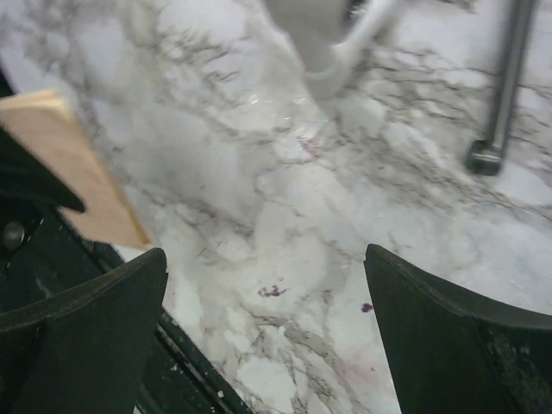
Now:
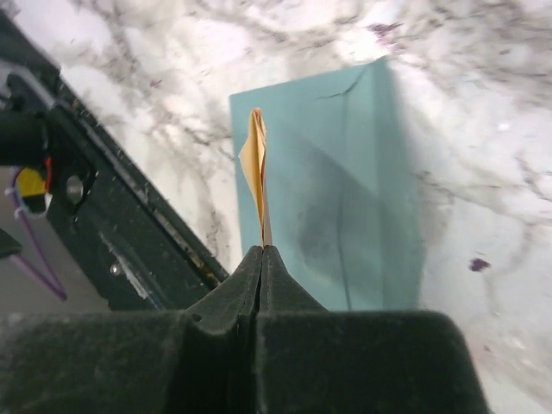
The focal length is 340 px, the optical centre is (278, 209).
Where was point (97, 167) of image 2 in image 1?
[44, 215]
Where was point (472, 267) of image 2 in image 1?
[363, 309]
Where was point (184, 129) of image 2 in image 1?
[142, 191]
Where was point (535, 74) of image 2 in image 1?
[397, 184]
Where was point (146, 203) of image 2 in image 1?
[91, 251]
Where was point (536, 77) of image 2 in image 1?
[398, 186]
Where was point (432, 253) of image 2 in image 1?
[337, 299]
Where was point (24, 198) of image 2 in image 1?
out of view
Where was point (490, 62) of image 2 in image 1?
[372, 173]
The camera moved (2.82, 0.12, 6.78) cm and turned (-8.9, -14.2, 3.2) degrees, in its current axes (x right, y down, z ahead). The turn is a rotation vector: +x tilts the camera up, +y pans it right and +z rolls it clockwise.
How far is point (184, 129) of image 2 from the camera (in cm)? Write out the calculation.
Match in image 1: (142, 191)
Lens distortion: small
Corrected for the turn = (142, 191) rotated by (8.9, 14.2, -3.2) degrees = (229, 145)
Shift in x = 229 - 184 = 45 px
Pixels from centre = 229 - 278 = -49 px
Depth = (focal length × move right - pixels from centre × move ahead) / shift = (340 × 2.82 - (-49) × 6.78) / 45 = (958.8 - (-332.22)) / 45 = 1291.02 / 45 = 28.7 cm
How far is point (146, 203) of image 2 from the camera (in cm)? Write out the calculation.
Match in image 1: (91, 251)
Lens distortion: small
Corrected for the turn = (91, 251) rotated by (8.9, 14.2, -3.2) degrees = (191, 203)
Shift in x = 191 - 146 = 45 px
Pixels from centre = 191 - 278 = -87 px
Depth = (focal length × move right - pixels from centre × move ahead) / shift = (340 × 2.82 - (-87) × 6.78) / 45 = (958.8 - (-589.86)) / 45 = 1548.66 / 45 = 34.4 cm
